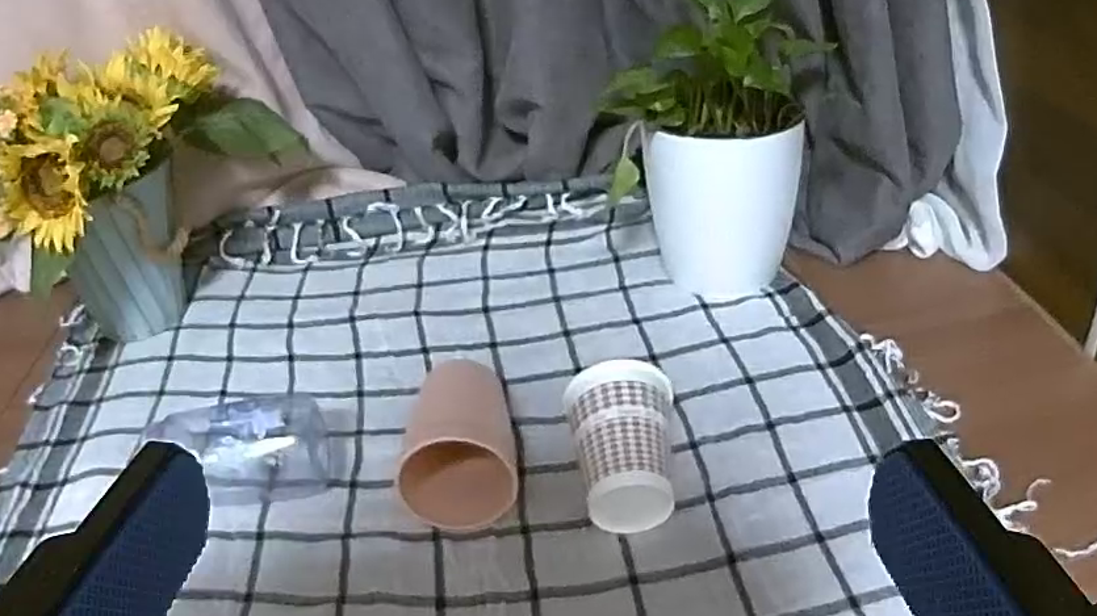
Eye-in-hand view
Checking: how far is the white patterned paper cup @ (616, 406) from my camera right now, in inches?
Depth: 19.3 in.
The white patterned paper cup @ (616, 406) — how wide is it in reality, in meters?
That'd be about 0.056 m.
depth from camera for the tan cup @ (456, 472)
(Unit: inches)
Approximately 20.1 in.
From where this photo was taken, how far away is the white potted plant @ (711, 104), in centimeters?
About 65.1 cm from the camera.
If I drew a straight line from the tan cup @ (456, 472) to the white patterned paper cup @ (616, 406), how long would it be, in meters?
Somewhere around 0.116 m.
